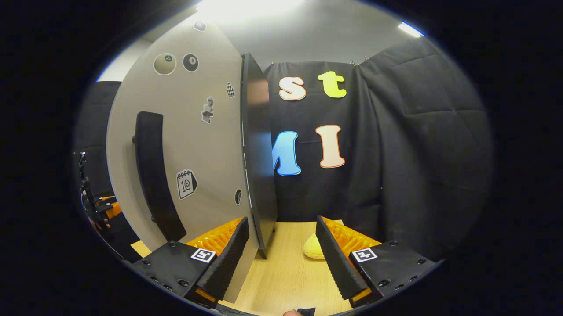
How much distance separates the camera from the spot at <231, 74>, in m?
0.266 metres
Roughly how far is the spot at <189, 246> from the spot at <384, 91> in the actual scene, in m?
1.000 metres
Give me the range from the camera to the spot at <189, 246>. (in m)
0.071 metres
